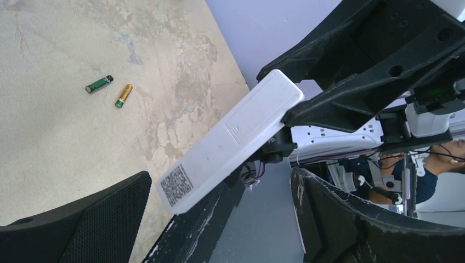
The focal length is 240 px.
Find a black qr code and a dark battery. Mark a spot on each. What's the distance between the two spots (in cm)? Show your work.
Black qr code: at (176, 184), depth ~ 20.2 cm
Dark battery: at (103, 81), depth ~ 33.9 cm
Gap across the image ~ 18.4 cm
Depth gap = 33.9 - 20.2 = 13.7 cm
Straight-line distance = sqrt(gap across the image**2 + depth gap**2) = sqrt(18.4**2 + 13.7**2) = 22.9 cm
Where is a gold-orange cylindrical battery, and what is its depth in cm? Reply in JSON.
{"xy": [120, 102], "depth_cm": 35.5}
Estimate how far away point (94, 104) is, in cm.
32.9
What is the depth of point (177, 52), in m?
0.51
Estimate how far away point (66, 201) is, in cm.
27.4
